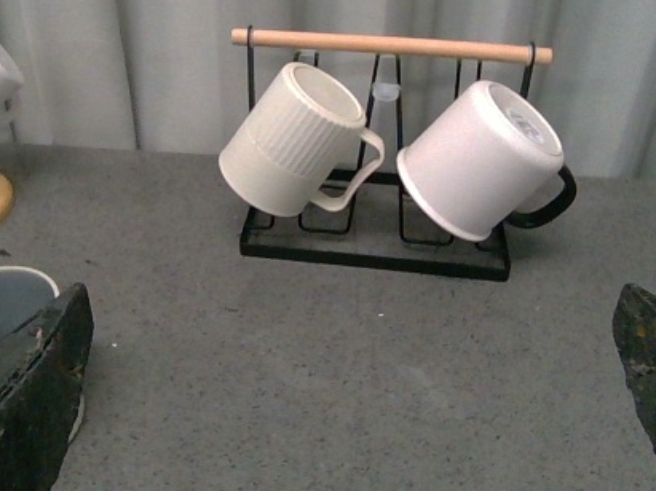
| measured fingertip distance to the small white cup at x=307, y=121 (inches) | 14.1 |
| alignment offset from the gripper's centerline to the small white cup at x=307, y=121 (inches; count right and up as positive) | 0.2, -5.4 |
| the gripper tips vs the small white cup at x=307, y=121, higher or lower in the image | lower |
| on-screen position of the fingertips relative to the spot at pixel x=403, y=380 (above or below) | above |
